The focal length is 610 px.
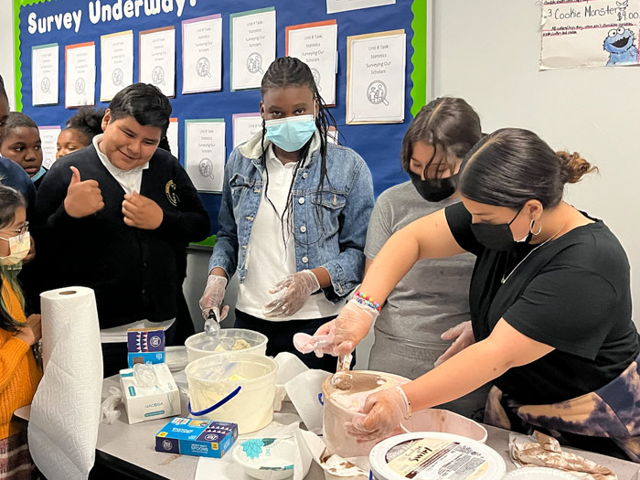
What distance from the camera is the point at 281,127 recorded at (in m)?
1.94

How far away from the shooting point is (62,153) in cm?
283

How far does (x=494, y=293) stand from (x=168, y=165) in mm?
1340

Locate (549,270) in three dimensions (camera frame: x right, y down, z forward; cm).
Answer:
(45, 6, 123)

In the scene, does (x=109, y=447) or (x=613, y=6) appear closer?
(x=109, y=447)

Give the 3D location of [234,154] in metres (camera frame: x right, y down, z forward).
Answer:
(-0.31, -0.31, 2.17)

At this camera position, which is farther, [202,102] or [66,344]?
[202,102]

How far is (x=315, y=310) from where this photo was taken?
6.52ft

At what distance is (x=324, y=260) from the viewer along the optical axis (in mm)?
1975

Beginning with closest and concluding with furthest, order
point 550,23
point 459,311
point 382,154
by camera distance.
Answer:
point 459,311, point 550,23, point 382,154

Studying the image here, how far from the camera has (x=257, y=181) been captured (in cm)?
206

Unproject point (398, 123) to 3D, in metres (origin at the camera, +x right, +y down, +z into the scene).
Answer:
(0.29, -0.43, 2.29)

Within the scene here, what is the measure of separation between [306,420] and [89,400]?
1.65 ft

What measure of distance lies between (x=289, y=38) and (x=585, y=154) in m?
1.21

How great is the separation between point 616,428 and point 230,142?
1.93m

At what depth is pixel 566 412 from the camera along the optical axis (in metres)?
1.28

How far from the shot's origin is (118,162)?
204cm

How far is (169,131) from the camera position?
2.89m

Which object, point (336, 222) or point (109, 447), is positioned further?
point (336, 222)

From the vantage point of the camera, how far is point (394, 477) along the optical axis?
3.06 ft

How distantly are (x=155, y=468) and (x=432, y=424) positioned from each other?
0.60 meters

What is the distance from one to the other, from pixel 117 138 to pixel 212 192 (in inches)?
33.0

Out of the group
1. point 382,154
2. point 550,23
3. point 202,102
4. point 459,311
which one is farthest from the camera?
point 202,102
